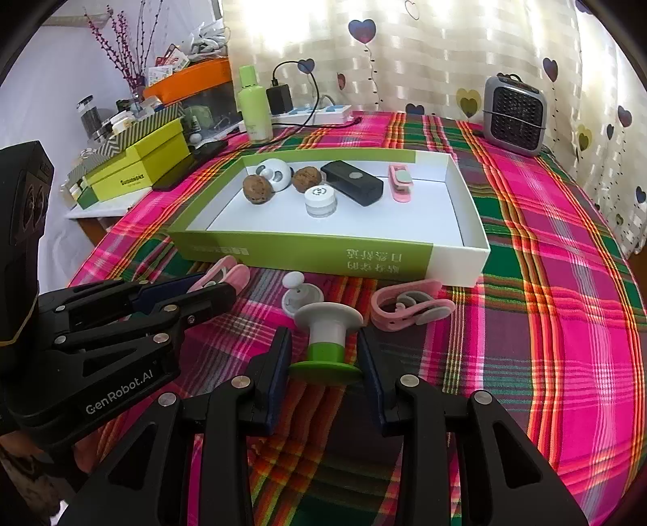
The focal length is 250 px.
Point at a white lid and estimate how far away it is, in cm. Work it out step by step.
Pixel: (320, 196)
Edges: (305, 198), (335, 194)
Size in the image = √((335 - 305)² + (198 - 194)²) = 30 px
Physical size ≈ 2.6 cm
Depth = focal length · physical size / size in the image = 250 · 2.6 / 30 = 21.7 cm
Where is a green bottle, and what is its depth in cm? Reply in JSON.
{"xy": [252, 97], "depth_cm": 33.8}
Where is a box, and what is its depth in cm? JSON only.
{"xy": [434, 234], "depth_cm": 18.4}
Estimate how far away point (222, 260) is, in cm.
15.9
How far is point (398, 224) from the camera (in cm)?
19.8
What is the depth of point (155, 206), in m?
0.31
